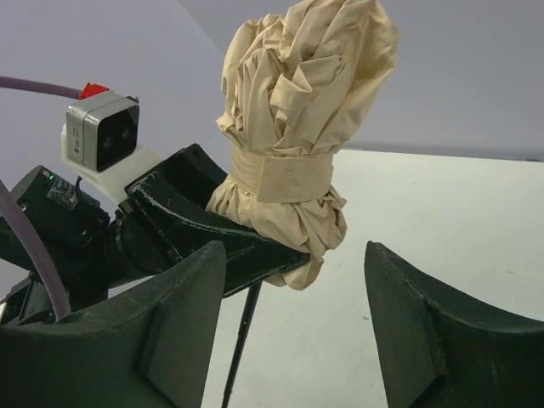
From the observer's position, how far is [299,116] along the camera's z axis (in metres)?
0.198

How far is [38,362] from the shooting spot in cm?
4.9

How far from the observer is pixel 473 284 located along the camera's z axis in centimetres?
52.3

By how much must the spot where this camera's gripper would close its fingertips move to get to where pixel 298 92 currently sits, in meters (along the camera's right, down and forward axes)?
(0.004, -0.073, 0.033)

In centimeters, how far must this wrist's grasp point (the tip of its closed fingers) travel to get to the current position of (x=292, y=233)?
8.5

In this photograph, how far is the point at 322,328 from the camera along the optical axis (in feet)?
2.090

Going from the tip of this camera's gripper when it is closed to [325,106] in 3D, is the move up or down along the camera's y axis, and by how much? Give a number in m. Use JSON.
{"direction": "up", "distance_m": 0.070}

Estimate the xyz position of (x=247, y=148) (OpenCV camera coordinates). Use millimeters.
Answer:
(-14, -33, 222)

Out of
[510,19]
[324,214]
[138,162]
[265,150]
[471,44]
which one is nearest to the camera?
[265,150]

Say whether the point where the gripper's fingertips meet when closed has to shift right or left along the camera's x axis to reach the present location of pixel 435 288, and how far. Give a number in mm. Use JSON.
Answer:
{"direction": "right", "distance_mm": 33}

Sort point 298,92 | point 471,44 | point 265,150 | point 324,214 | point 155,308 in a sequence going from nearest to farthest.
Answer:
point 155,308 < point 298,92 < point 265,150 < point 324,214 < point 471,44

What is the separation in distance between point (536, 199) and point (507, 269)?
130 millimetres

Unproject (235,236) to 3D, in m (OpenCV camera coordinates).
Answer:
(-0.024, 0.022, 0.252)

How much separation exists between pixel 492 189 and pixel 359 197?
262 millimetres

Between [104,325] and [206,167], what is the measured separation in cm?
22.9

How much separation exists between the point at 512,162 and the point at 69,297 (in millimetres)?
666

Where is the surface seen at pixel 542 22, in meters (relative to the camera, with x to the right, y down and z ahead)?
(0.324, -0.218, 0.412)

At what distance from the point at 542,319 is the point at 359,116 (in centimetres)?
42.9

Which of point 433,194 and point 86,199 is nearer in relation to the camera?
point 86,199

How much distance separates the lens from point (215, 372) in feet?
2.381

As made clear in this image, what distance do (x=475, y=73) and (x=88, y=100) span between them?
1.705ft

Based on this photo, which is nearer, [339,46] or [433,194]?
[339,46]

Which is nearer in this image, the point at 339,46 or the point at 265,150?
the point at 339,46

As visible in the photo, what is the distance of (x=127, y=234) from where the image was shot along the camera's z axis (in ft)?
0.922

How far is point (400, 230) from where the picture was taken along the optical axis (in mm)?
661

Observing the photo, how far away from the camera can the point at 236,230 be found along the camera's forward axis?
0.250 m

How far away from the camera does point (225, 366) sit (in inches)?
28.30
